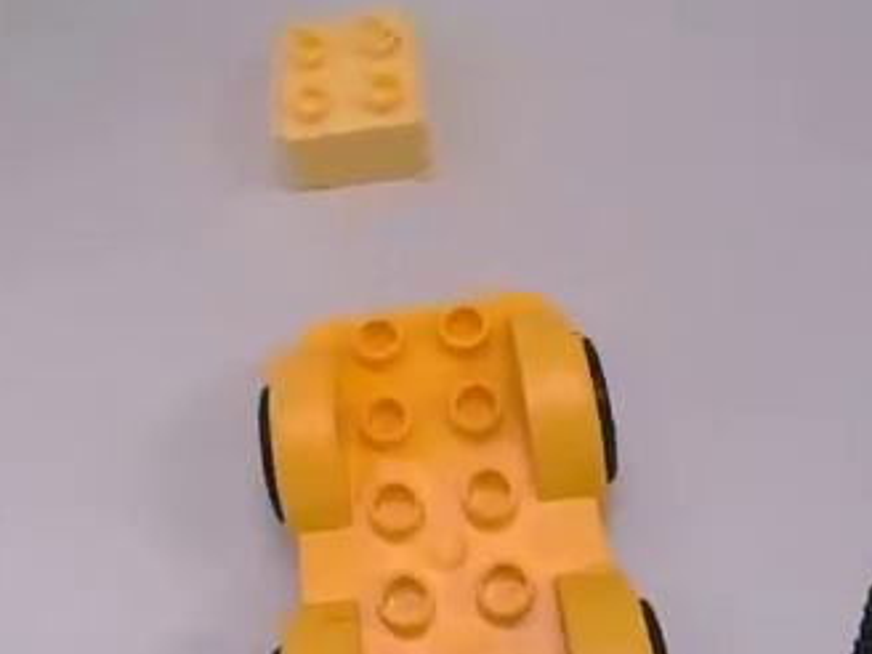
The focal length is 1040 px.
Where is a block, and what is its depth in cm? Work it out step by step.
Pixel: (354, 102)
Opposite edges: (336, 20), (357, 184)
Apparent size = √((357 - 336)² + (184 - 20)²) = 165 px
Physical size ≈ 3.9 cm
Depth = focal length · physical size / apparent size = 1040 · 3.9 / 165 = 24.6 cm
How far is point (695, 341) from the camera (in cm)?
20.7
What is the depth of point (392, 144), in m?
0.230
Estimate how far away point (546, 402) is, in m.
0.171
